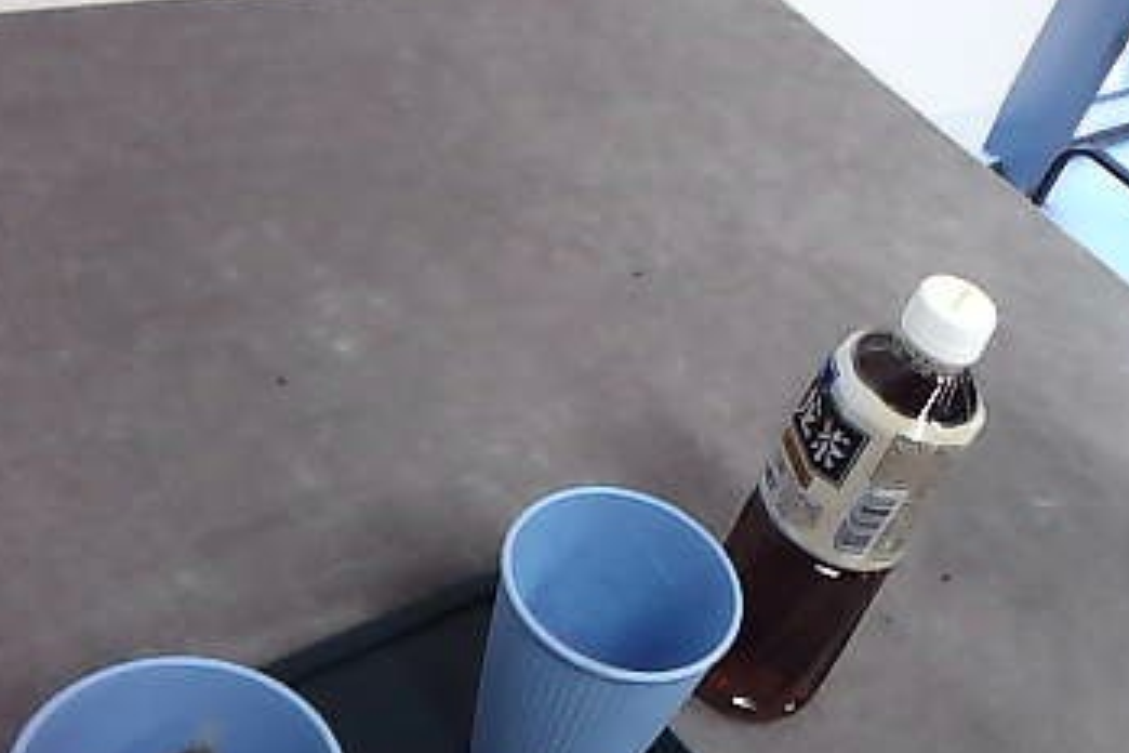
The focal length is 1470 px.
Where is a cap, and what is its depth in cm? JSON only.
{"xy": [945, 322], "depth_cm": 52.4}
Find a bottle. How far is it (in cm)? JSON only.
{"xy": [890, 410], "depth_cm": 53.2}
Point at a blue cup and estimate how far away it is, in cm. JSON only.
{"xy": [621, 592], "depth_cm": 55.1}
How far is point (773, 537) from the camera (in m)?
0.586
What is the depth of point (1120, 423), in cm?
92.9
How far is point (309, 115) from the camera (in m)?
0.835
